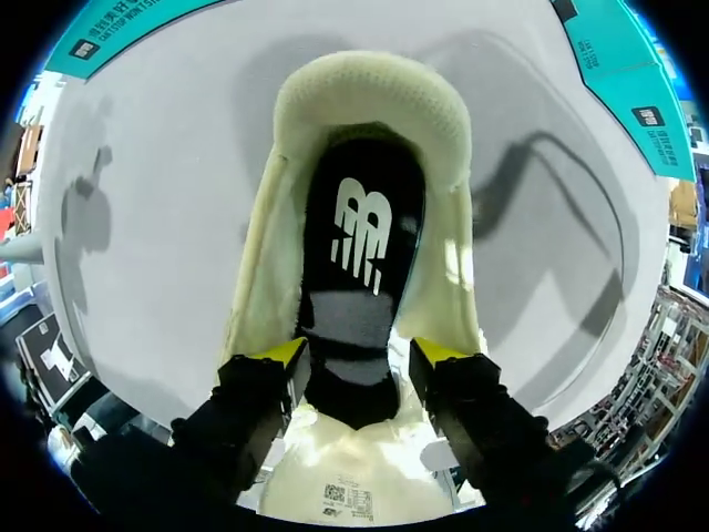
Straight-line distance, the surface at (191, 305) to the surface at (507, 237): 28.0 centimetres.
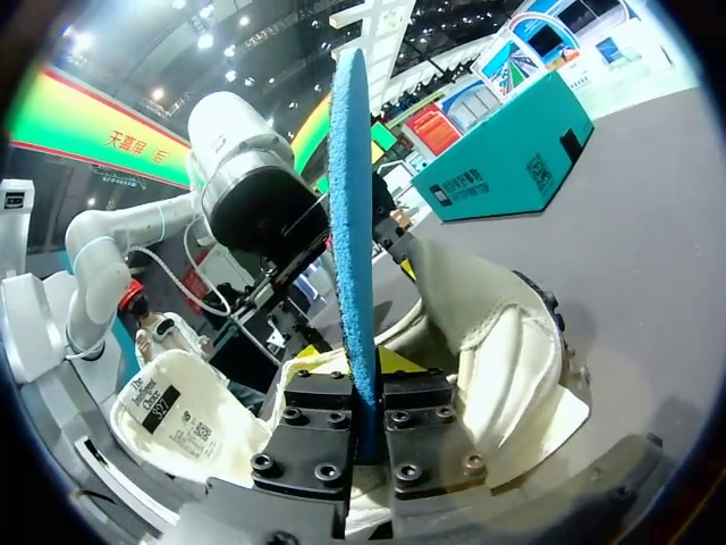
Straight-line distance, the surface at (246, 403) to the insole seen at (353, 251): 161.4 centimetres.
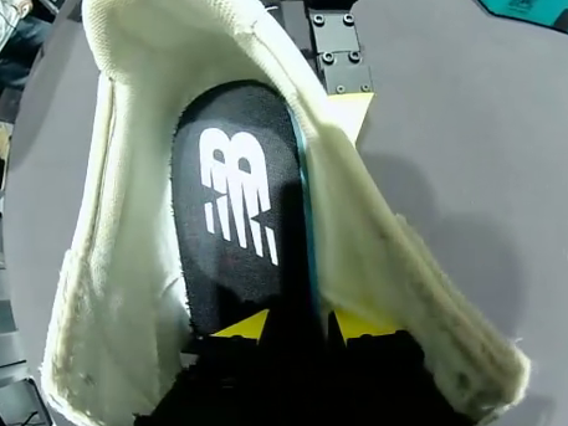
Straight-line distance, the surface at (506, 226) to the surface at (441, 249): 5.2 centimetres.
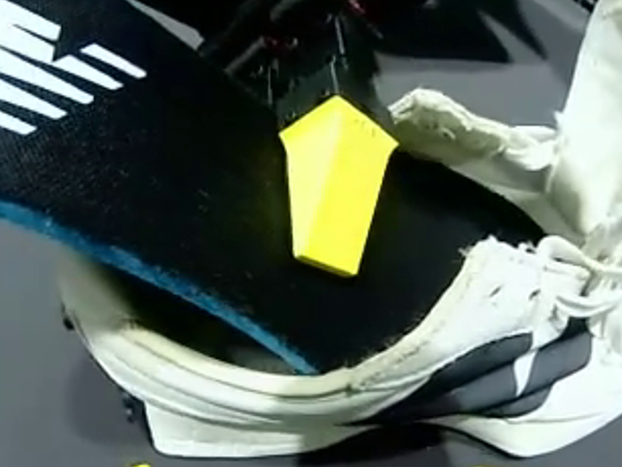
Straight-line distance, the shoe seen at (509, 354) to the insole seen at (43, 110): 12.4 centimetres.
